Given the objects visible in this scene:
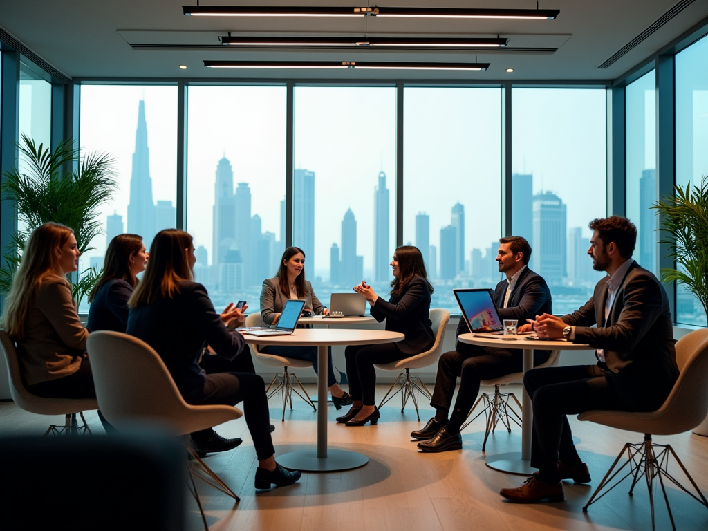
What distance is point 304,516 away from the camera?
2844mm

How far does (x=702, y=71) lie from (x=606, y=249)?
12.1 ft

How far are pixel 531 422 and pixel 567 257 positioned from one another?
3961mm

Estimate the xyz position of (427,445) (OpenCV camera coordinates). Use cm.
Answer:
(48, 117, 404)

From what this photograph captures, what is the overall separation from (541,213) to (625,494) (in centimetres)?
453

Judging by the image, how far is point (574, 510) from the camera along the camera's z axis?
2.94 meters

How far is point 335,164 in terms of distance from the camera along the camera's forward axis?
7199 millimetres

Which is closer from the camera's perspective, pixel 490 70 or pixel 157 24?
pixel 157 24

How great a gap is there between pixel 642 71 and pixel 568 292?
254 centimetres

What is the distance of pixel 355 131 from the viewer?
7.22 metres

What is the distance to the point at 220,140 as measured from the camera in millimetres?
7176

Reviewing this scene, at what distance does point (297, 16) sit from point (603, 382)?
3897mm

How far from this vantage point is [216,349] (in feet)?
9.05

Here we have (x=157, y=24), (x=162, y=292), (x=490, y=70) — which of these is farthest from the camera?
(x=490, y=70)

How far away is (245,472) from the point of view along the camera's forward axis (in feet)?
11.7

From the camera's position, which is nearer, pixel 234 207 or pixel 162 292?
pixel 162 292

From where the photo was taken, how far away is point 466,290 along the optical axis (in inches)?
146

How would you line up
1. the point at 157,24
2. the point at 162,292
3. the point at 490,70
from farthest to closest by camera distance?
the point at 490,70
the point at 157,24
the point at 162,292

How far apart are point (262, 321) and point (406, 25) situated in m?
2.95

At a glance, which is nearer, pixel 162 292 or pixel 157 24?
pixel 162 292

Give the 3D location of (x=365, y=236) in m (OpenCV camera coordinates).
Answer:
(0.13, -0.34, 7.23)

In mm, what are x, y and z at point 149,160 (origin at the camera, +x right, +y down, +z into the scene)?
(-2339, -1207, 7117)

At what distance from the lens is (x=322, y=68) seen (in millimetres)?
6004
